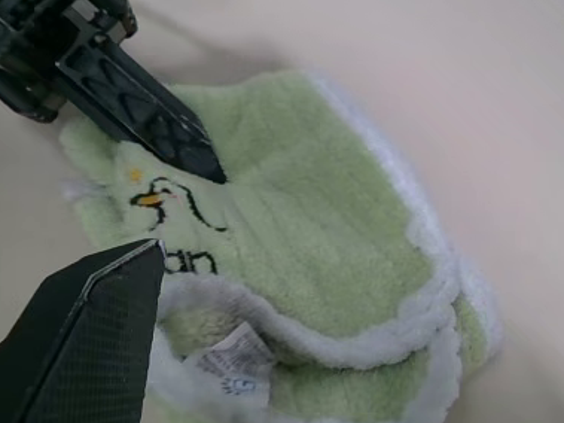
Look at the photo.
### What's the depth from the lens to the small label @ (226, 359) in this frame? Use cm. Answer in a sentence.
The small label @ (226, 359) appears at a camera distance of 17.4 cm.

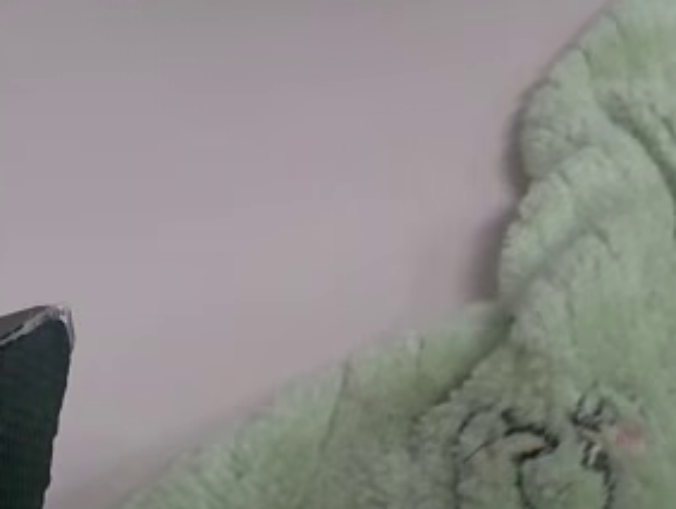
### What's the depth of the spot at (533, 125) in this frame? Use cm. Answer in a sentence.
The spot at (533, 125) appears at a camera distance of 27.2 cm.

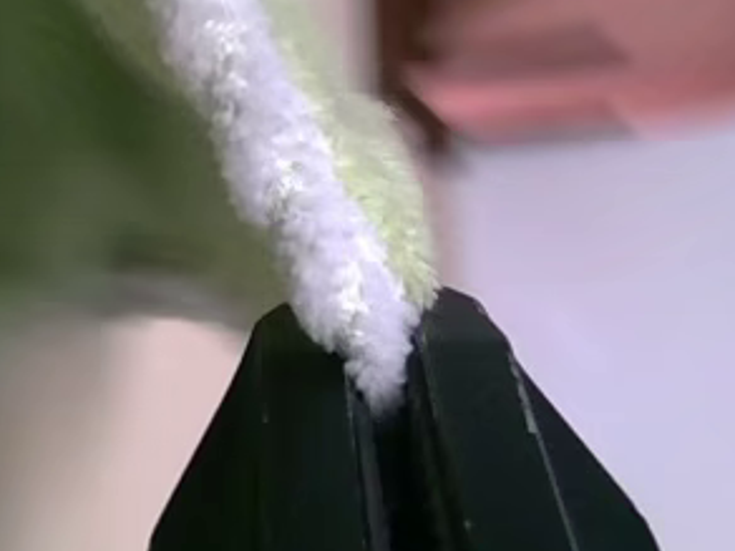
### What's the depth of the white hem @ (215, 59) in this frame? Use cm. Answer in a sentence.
The white hem @ (215, 59) appears at a camera distance of 6.9 cm.

